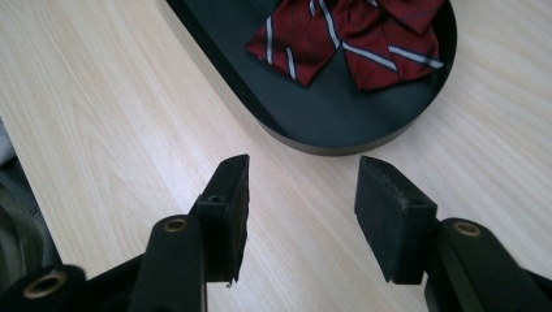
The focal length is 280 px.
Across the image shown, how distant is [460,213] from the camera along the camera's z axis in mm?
184

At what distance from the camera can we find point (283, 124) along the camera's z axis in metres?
0.218

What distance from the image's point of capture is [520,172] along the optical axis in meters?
0.183

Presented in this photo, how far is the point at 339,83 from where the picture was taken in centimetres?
21.5

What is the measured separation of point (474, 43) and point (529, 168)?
0.313 feet

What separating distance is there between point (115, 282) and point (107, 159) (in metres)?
0.210

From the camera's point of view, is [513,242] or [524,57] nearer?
[513,242]

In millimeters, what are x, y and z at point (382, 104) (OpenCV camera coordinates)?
(78, -38, 206)

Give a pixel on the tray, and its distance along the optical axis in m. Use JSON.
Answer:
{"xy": [306, 120], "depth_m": 0.215}

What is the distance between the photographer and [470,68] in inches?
7.96

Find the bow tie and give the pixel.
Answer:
(345, 33)

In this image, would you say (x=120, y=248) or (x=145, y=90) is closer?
(x=120, y=248)

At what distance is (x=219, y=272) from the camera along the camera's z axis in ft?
0.248

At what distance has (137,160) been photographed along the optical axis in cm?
23.6

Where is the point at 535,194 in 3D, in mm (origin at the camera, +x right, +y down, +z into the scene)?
(166, 24, 179)

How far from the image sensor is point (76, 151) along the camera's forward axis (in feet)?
0.818

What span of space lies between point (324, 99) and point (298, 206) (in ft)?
0.271

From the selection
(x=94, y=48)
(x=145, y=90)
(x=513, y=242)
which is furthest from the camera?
(x=94, y=48)

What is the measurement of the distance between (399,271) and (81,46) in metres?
0.329
